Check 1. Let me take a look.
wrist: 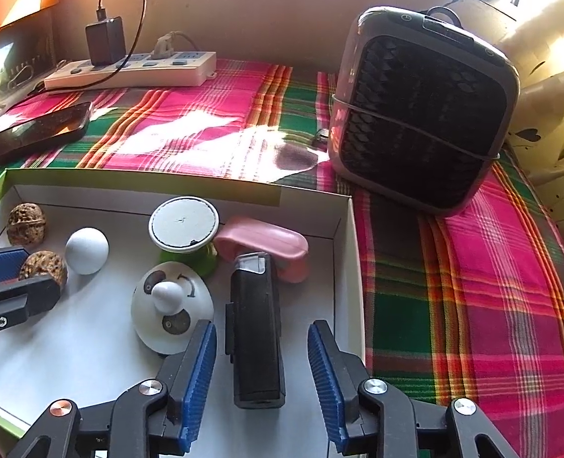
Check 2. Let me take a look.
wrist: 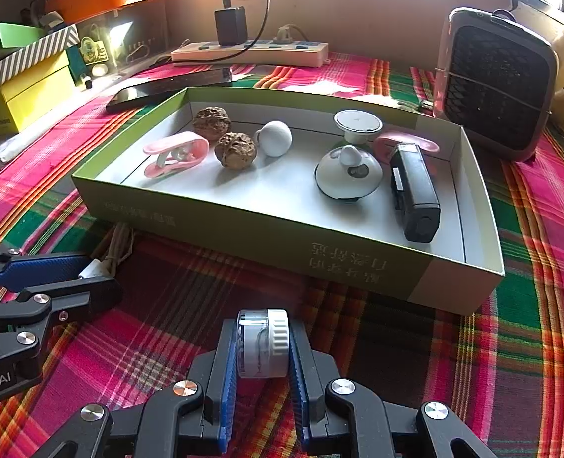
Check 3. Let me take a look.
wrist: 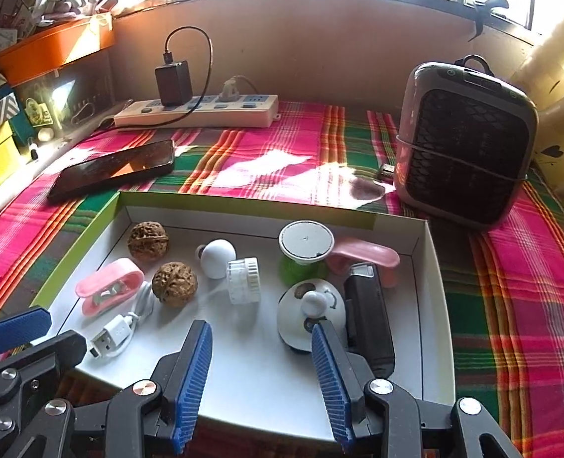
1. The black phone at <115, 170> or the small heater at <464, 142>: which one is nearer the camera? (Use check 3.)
small heater
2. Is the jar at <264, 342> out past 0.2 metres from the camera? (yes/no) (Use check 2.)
no
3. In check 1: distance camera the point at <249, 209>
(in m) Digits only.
0.170
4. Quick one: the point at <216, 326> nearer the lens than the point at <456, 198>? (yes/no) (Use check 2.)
yes
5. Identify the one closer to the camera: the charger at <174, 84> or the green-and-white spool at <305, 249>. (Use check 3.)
green-and-white spool
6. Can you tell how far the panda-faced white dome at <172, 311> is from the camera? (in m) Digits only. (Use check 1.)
0.120
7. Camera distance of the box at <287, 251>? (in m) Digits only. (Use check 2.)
0.138
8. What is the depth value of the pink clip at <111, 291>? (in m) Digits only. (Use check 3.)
0.173
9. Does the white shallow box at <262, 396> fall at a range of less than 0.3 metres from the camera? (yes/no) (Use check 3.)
yes
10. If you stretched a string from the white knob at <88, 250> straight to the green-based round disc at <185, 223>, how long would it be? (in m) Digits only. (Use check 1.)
0.057
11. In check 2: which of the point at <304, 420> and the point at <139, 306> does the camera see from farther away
point at <139, 306>
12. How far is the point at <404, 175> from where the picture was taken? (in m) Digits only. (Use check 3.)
0.246
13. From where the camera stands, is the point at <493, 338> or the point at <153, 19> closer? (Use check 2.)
point at <493, 338>
